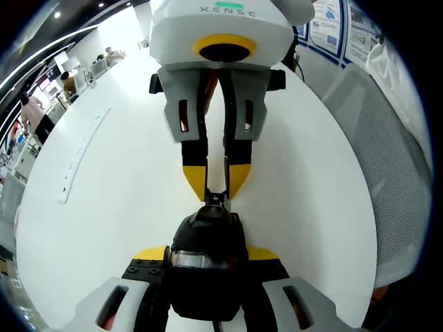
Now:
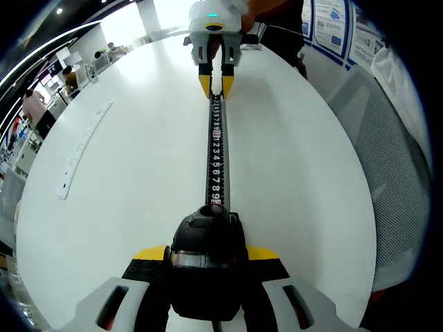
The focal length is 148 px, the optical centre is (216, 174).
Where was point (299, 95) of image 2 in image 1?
[295, 96]
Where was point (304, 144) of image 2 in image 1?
[302, 145]
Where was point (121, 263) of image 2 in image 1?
[121, 264]
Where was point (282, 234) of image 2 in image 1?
[282, 234]
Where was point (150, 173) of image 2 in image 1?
[149, 176]
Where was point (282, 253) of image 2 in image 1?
[281, 253]
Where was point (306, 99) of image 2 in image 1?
[302, 100]
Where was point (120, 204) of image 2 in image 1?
[119, 208]
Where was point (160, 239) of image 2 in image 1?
[160, 242]
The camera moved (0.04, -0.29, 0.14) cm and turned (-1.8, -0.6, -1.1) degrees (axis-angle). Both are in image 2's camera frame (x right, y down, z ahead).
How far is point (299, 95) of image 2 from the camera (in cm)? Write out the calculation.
Match in image 1: (295, 96)
Lens distortion: too large to triangulate
Estimated depth ≈ 25.4 cm
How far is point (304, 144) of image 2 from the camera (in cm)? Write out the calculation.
Match in image 1: (302, 145)
Lens distortion: too large to triangulate
Estimated depth ≈ 19.2 cm
